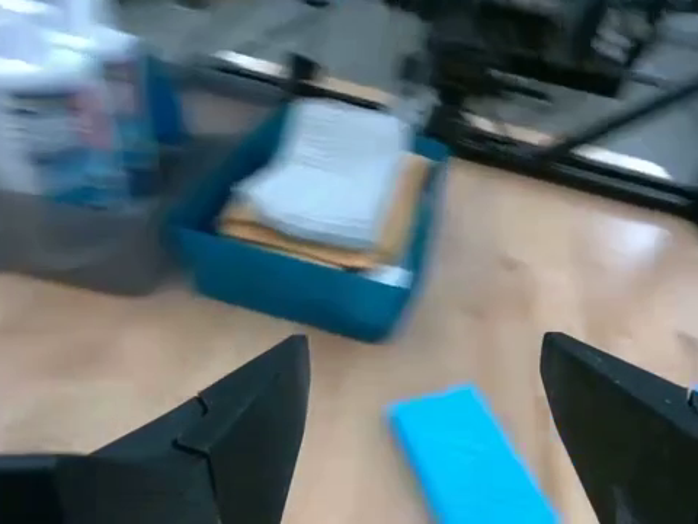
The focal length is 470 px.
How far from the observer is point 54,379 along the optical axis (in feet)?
0.997

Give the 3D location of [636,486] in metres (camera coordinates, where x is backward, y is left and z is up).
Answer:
(-0.071, -0.045, -0.035)

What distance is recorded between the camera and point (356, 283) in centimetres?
32.1

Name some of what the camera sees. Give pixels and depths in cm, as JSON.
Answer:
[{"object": "sponge", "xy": [470, 451], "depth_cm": 28.3}]

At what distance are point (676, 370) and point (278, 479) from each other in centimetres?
42.1

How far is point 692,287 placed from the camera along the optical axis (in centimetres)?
48.1

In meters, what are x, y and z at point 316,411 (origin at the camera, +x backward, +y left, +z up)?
(-0.310, 0.021, -0.098)

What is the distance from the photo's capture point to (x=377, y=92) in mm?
765

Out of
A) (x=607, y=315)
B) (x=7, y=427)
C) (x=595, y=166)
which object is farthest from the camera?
(x=595, y=166)

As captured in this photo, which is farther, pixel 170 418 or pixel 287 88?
pixel 287 88

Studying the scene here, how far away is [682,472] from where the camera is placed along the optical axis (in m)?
0.061

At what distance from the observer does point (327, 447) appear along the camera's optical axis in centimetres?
29.1

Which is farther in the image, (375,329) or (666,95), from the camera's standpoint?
(666,95)

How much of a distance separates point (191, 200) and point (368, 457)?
0.730ft

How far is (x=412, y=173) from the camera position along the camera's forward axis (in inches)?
17.46

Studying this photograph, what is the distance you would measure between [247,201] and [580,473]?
0.307 meters

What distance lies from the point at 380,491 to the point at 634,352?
10.40 inches

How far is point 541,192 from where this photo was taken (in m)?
0.596
